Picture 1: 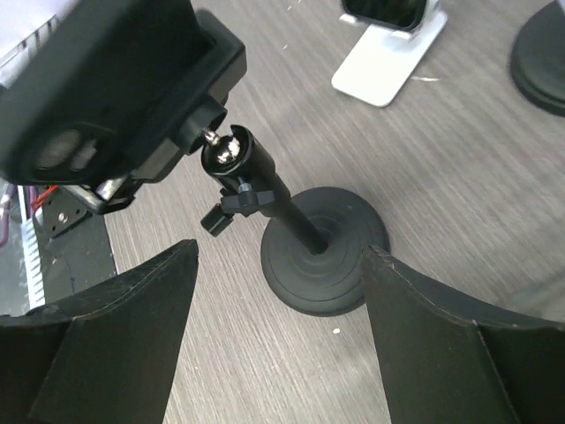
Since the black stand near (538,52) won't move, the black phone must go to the right in the image to meet it.
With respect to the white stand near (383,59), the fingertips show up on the left side of the frame.
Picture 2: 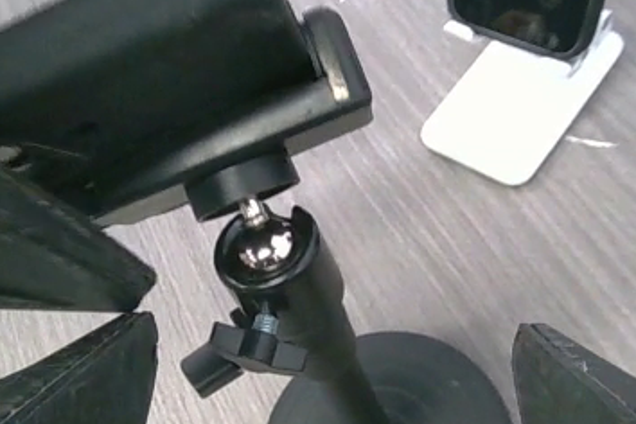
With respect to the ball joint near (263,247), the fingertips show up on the right side of the frame.
